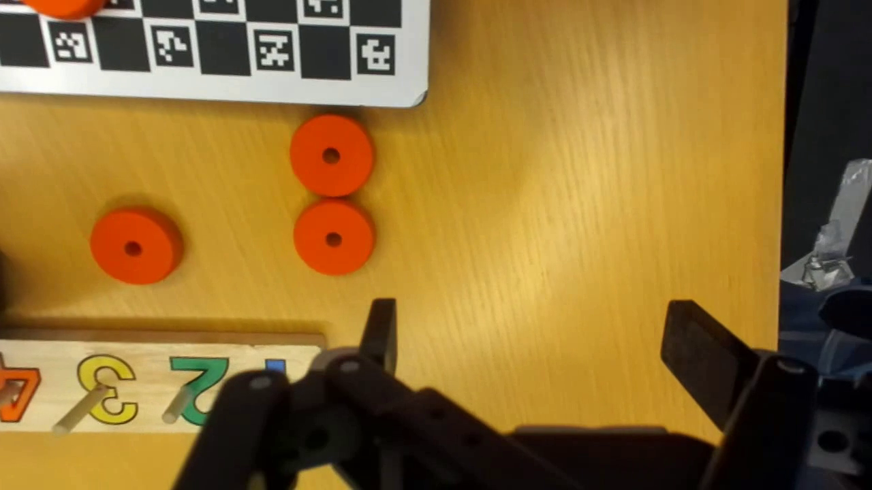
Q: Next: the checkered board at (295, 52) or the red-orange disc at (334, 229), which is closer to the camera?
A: The checkered board.
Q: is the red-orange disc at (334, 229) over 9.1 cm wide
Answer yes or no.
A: No.
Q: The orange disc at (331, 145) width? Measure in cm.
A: ~3.6 cm.
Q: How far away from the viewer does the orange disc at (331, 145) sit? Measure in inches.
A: ~8.5 in.
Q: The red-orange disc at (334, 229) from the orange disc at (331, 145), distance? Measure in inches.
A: ~1.5 in.
